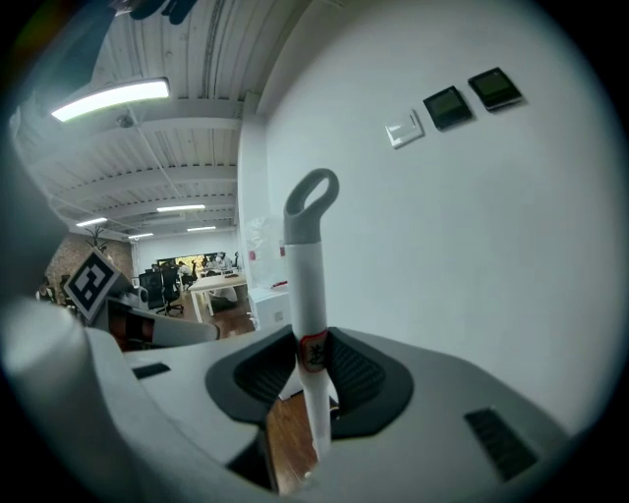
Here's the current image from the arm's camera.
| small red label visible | Yes. |
